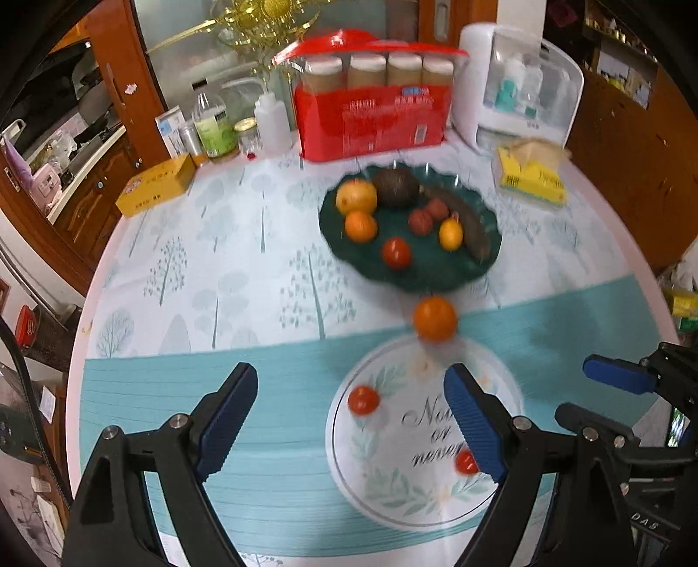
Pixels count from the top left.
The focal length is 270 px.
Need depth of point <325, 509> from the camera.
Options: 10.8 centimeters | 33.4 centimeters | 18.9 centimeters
18.9 centimeters
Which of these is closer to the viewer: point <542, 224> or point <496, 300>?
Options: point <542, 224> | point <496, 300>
point <496, 300>
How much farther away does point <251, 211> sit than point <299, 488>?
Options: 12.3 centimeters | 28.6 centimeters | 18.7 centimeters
18.7 centimeters
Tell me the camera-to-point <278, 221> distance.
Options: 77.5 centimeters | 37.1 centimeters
37.1 centimeters
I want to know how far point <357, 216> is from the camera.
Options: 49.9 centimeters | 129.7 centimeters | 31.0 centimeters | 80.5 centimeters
31.0 centimeters
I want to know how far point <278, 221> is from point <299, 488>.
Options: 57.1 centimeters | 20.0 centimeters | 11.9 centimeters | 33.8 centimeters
33.8 centimeters
